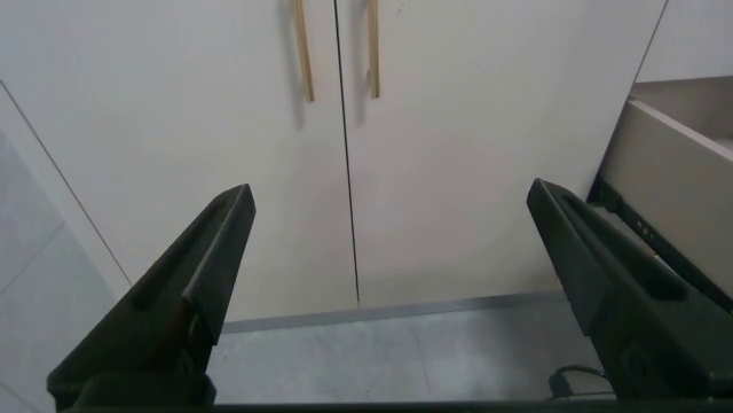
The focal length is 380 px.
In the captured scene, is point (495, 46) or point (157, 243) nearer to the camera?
point (495, 46)

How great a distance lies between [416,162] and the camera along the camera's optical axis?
0.55 metres

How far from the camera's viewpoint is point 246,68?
0.44 meters

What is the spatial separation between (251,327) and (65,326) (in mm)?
343

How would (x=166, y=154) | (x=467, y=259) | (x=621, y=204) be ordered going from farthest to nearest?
1. (x=467, y=259)
2. (x=621, y=204)
3. (x=166, y=154)

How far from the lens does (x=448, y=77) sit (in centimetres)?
47.1

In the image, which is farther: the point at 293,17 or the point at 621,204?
the point at 621,204

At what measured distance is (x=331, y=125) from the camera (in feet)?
1.62

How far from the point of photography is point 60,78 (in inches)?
16.85

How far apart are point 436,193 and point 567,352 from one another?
48.0 cm

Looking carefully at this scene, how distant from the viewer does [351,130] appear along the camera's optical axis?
1.646ft

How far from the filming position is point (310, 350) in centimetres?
79.4

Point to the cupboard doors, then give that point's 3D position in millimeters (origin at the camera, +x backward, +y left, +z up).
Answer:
[458, 149], at (-539, -135, 89)

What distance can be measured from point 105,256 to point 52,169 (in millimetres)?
162

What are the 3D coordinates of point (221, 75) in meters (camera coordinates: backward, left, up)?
(-0.442, 0.169, 0.161)

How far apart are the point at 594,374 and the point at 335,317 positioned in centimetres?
53.2

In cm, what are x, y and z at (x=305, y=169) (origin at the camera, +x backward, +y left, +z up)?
(-53.2, 8.4, 6.0)

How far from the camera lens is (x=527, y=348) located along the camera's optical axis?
781 mm
